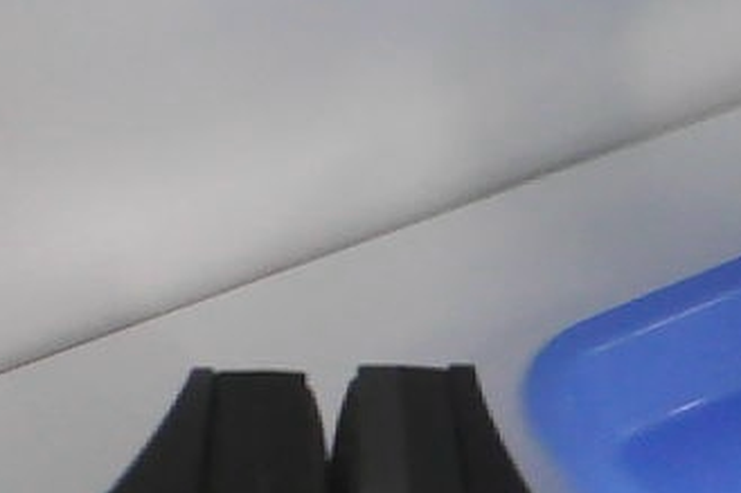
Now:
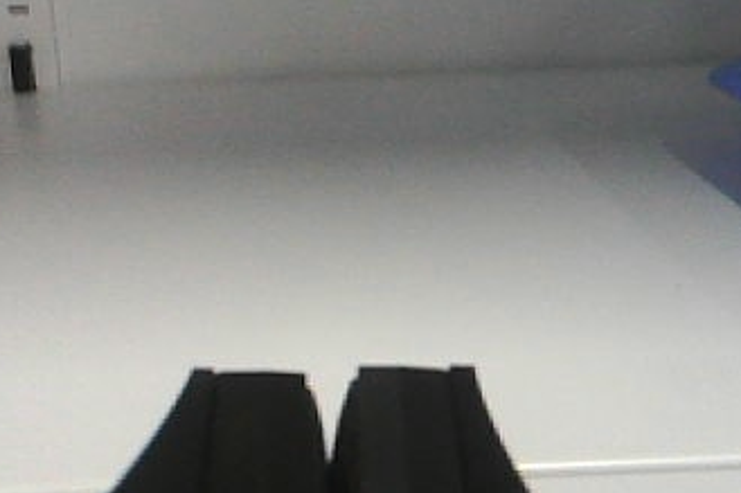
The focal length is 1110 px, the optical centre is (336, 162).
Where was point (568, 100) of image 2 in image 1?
[359, 330]
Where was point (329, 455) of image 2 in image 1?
on the gripper
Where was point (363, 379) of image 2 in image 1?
on the gripper
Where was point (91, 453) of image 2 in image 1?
out of view
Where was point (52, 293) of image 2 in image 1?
out of view
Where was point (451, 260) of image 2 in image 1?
out of view
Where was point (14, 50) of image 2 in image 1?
out of view
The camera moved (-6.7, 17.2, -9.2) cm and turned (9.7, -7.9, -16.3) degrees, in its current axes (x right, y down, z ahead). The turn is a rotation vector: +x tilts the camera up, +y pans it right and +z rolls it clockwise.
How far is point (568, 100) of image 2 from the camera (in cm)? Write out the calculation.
Same point in image 1: (359, 330)
Lens distortion: small
With the camera's turn undone = (359, 330) rotated by (-9.7, 7.9, 16.3) degrees = (437, 552)
Parallax in y = 552 − 100 = 452 px
Pixels from centre = 552 − 162 = 390 px
Depth = (focal length × move down − pixels from centre × move ahead) ÷ parallax = (1110 × 17.2 − 390 × (-9.2)) ÷ 452 = (19092 − (-3588)) ÷ 452 = 22680 ÷ 452 = 50.2 cm
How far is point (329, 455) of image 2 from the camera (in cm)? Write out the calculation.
Same point in image 1: it moves with the camera, so can't triangulate
Depth ≈ 10.3 cm
